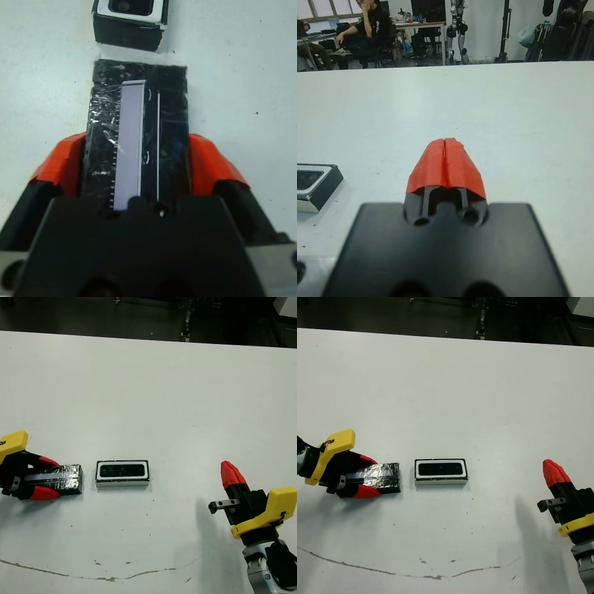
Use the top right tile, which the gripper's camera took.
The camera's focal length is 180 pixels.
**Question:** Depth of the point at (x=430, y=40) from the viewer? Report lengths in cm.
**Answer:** 309 cm.

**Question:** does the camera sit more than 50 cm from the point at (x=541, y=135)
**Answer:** Nope.

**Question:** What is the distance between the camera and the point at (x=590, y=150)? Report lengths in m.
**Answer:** 0.23 m.

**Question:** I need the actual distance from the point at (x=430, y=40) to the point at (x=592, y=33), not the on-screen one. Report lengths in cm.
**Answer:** 218 cm.

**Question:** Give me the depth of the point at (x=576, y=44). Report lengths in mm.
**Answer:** 1838 mm.

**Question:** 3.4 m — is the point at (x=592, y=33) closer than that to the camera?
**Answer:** Yep.

